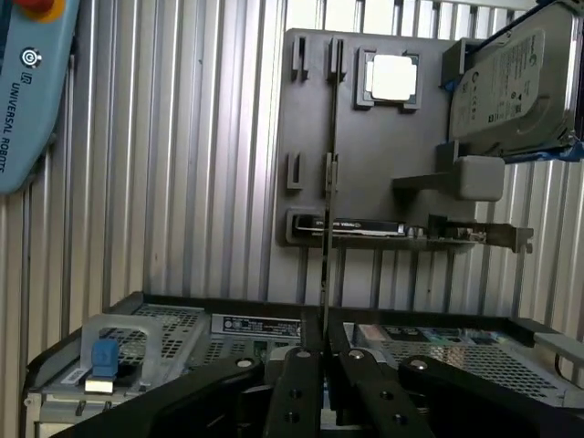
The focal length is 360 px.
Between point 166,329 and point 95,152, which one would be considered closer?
point 166,329

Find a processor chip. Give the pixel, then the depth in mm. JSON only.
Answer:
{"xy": [394, 77], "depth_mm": 342}

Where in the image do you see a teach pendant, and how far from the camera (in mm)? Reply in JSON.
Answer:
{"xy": [27, 91], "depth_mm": 307}

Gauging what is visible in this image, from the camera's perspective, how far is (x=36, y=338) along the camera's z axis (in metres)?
0.359

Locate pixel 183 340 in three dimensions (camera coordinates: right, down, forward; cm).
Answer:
(-8.5, 9.4, 28.5)

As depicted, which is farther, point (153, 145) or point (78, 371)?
point (153, 145)

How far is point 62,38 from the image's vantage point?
30.7cm

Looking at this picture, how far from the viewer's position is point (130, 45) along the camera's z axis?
34.9 cm

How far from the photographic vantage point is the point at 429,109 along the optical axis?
36.1cm

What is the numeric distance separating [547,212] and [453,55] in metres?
0.202

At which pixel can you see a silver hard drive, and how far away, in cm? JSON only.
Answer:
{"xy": [511, 82], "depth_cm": 27.0}

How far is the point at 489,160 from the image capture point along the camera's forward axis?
229 mm

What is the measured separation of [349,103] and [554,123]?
0.580 feet

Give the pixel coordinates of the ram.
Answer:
[328,182]

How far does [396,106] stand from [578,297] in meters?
0.298

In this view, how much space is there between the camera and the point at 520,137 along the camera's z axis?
0.259 meters

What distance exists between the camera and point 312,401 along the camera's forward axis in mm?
82

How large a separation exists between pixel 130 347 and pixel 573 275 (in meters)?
0.454

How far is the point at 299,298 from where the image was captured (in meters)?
0.376

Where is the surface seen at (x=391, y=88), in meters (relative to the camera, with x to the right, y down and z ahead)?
(0.097, -0.129, 0.343)

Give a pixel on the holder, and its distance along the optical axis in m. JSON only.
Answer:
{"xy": [365, 137], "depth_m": 0.358}
